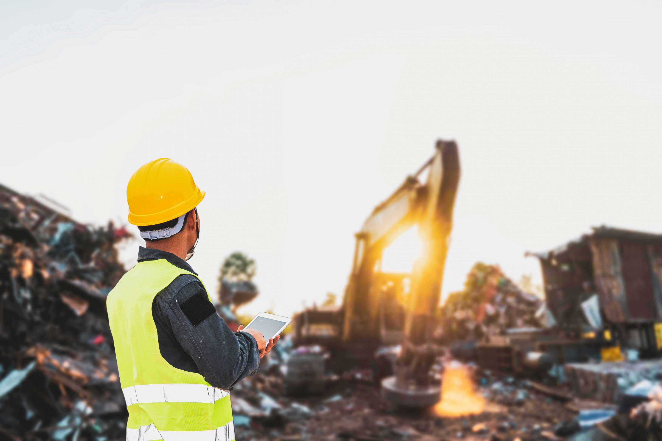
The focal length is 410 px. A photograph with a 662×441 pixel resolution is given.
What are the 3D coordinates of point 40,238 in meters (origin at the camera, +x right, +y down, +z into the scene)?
(-4.82, 0.30, 6.81)

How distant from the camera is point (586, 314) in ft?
34.0

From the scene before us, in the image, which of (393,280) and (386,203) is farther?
(393,280)

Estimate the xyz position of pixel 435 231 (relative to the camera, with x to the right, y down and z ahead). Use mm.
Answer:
(1548, 168, 6121)

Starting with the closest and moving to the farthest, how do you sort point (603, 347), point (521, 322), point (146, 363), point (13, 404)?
point (146, 363) → point (13, 404) → point (603, 347) → point (521, 322)

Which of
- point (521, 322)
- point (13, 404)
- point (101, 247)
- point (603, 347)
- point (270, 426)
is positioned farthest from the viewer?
point (521, 322)

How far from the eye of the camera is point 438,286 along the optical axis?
20.8 ft

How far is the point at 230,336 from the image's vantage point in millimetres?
1214

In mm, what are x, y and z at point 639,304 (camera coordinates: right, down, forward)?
(7335, 2003, 9797)

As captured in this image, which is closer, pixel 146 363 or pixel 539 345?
pixel 146 363

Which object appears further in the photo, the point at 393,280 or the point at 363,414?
the point at 393,280

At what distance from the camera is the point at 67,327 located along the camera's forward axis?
581 cm

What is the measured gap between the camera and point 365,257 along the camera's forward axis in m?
8.80

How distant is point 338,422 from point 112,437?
3.63m

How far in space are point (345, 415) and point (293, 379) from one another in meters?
1.82

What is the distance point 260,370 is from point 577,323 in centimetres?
871

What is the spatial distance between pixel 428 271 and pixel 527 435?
2.56 m

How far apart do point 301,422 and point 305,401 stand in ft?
6.18

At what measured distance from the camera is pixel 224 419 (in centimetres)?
127

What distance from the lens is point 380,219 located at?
834 cm

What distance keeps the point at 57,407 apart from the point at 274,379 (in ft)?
21.8

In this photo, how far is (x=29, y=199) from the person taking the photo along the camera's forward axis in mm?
8922

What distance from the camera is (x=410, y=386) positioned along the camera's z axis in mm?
6672
